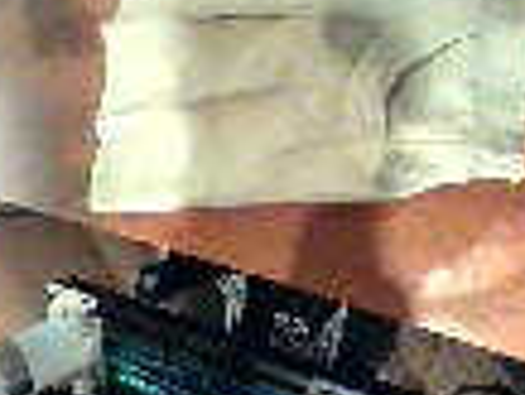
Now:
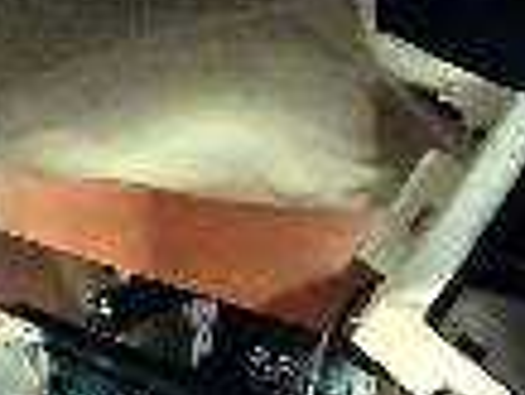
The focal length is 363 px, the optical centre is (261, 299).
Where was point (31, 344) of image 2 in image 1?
[87, 312]
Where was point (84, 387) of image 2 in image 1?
[133, 348]
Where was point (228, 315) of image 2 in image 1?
[256, 287]
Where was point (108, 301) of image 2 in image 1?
[151, 275]
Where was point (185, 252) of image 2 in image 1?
[216, 234]
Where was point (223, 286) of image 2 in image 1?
[246, 260]
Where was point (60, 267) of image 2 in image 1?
[102, 246]
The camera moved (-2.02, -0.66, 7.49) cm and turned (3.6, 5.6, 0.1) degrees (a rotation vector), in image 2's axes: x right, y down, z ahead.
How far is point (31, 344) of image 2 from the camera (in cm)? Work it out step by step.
Same point in image 1: (87, 312)
Lens distortion: too large to triangulate
Estimated depth ~ 43.1 cm
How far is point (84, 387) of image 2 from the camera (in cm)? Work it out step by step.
Same point in image 1: (133, 348)
Lens distortion: too large to triangulate
Estimated depth ~ 42.4 cm
